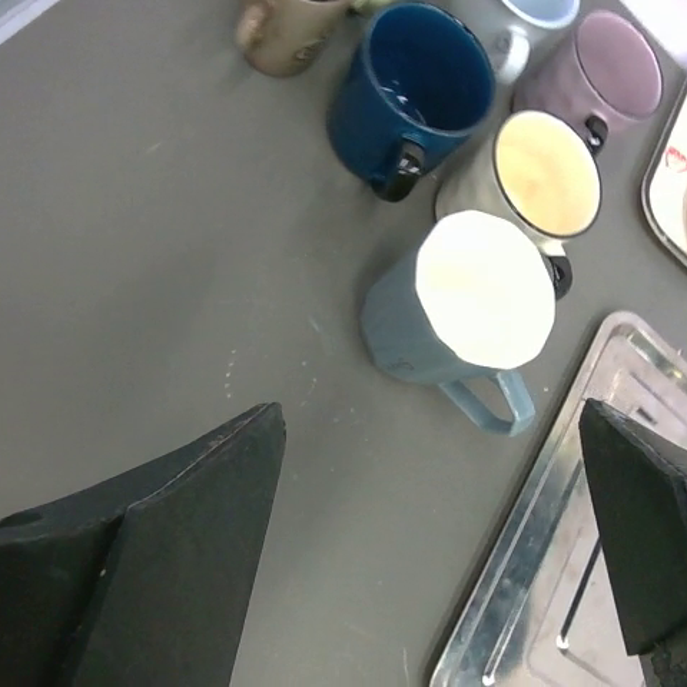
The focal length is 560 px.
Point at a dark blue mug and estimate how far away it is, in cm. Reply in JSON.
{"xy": [417, 92], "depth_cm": 39.6}
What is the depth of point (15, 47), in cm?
31.3
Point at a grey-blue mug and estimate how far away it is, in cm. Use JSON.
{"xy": [463, 311], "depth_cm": 27.8}
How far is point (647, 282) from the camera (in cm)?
50.4
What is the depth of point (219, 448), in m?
0.109
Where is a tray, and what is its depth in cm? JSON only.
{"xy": [538, 623], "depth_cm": 38.5}
